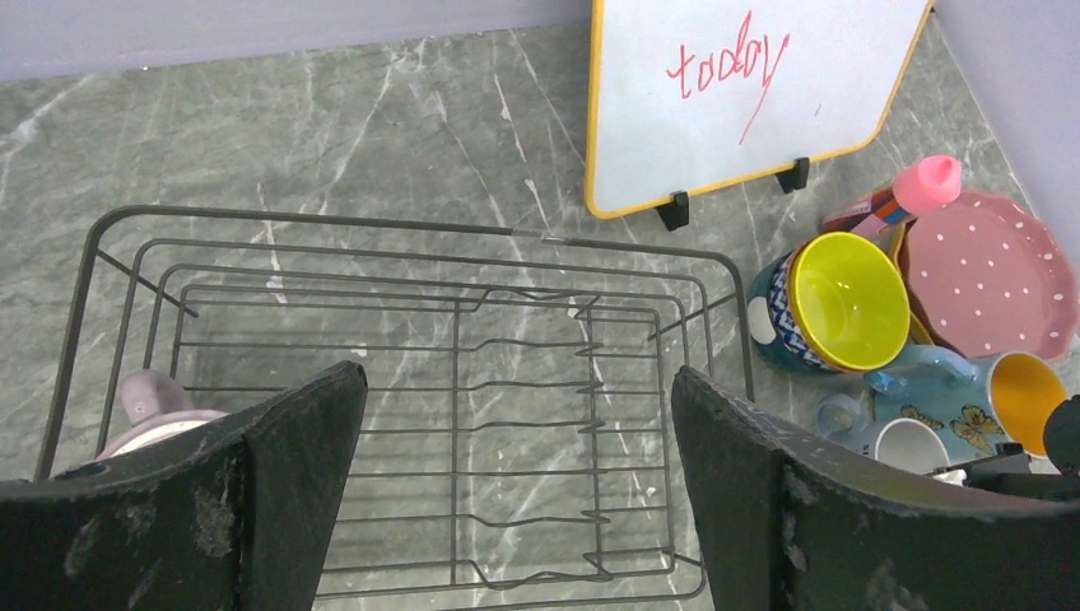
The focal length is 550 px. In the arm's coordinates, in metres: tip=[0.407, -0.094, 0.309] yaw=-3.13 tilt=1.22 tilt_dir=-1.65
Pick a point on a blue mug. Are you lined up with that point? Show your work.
Blue mug: pixel (983, 400)
Going straight down, the gripper lands at: (437, 449)
Offset right in the picture ≈ 0.404 m
Offset up in the picture ≈ 0.040 m
Picture right, in the arm's axes = (cos(yaw), sin(yaw)) = (cos(-3.13), sin(-3.13)) = (-1.000, -0.012)
Picture up, in the arm's axes = (-sin(yaw), cos(yaw)) = (0.012, -1.000)
Move = offset right × picture right + offset up × picture up = 0.404 × (-1.000, -0.012) + 0.040 × (0.012, -1.000) = (-0.404, -0.045) m
Target = tip + move = (0.407, -0.094) + (-0.404, -0.045) = (0.003, -0.139) m
Length of the move = √((-0.404)² + (-0.045)²) = 0.406 m
Lined up (within 0.02 m)? 0.406 ≥ 0.02, so no
